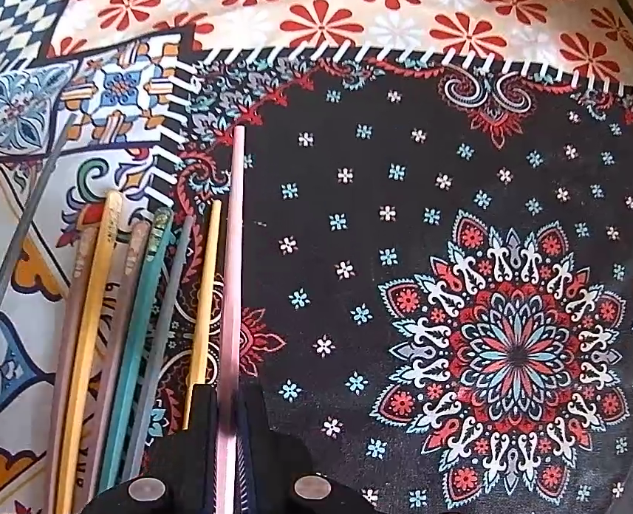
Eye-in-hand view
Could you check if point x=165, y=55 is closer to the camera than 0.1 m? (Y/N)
N
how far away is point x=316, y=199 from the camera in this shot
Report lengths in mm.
The camera is 173 mm from point x=316, y=199.
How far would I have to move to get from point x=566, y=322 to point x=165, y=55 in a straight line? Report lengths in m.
Roughly 0.213 m.
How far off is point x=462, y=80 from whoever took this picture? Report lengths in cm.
That's 19.0 cm.
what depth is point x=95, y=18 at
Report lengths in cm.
It's roughly 22.2 cm from the lens.
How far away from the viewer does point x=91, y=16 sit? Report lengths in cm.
I'd estimate 22.2 cm.
